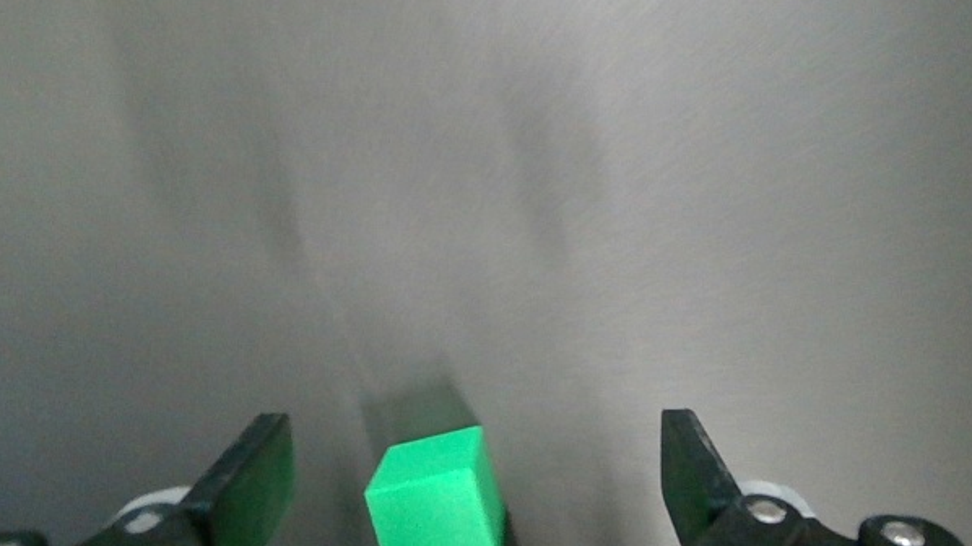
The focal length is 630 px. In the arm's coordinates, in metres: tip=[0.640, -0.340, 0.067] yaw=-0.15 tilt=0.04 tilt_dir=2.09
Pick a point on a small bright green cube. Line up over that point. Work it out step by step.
Small bright green cube: pixel (433, 493)
Where the gripper would land: (496, 370)
Gap right in the picture ≈ -0.017 m
Gap up in the picture ≈ -0.024 m
Picture right, in the arm's axes = (cos(yaw), sin(yaw)) = (cos(-0.15), sin(-0.15)) = (0.989, -0.149)
Picture up, in the arm's axes = (-sin(yaw), cos(yaw)) = (0.149, 0.989)
Move = gap right × picture right + gap up × picture up = -0.017 × (0.989, -0.149) + (-0.024) × (0.149, 0.989) = (-0.020, -0.021) m
New position = tip + move = (0.640, -0.340) + (-0.020, -0.021) = (0.620, -0.361) m
Length of the move = √((-0.020)² + (-0.021)²) = 0.029 m
Already lined up (within 0.02 m)? 0.029 ≥ 0.02, so no
